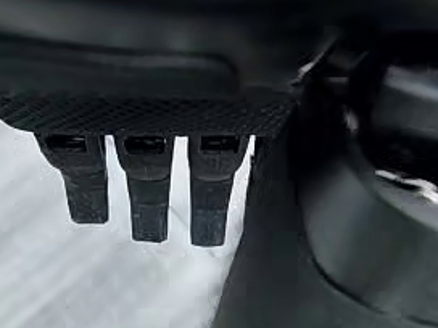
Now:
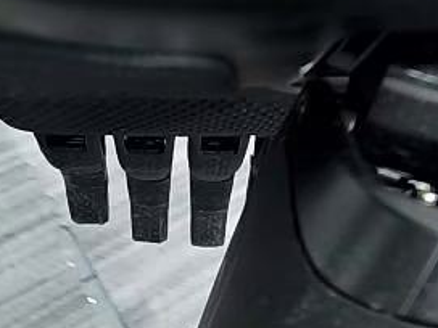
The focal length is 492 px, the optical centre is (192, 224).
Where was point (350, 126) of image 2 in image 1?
on the gripper
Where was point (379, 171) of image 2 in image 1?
on the gripper
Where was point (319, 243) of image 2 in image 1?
on the gripper
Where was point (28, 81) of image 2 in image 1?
on the gripper
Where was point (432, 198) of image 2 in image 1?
on the gripper
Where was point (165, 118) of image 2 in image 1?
on the gripper
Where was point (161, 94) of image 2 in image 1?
on the gripper
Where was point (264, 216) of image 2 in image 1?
on the gripper
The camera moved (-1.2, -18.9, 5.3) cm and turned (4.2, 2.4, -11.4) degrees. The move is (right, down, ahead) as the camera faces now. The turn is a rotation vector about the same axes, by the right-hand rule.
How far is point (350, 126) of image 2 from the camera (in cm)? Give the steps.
Same point in image 1: it moves with the camera, so can't triangulate
Estimated depth: about 6.0 cm
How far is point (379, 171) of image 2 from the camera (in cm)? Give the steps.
Same point in image 1: it moves with the camera, so can't triangulate
Estimated depth: about 6.3 cm
